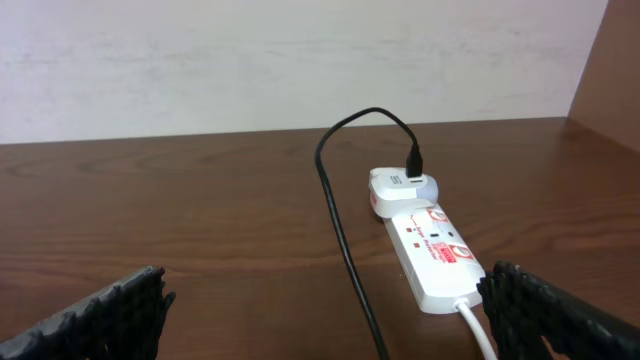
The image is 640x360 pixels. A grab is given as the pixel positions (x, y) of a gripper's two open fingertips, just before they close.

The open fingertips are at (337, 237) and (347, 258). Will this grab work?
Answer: No

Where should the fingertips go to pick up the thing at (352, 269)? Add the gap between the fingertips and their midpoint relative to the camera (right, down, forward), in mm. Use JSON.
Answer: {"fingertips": [[329, 257], [360, 252]], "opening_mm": 32, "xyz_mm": [28, 77, 325]}

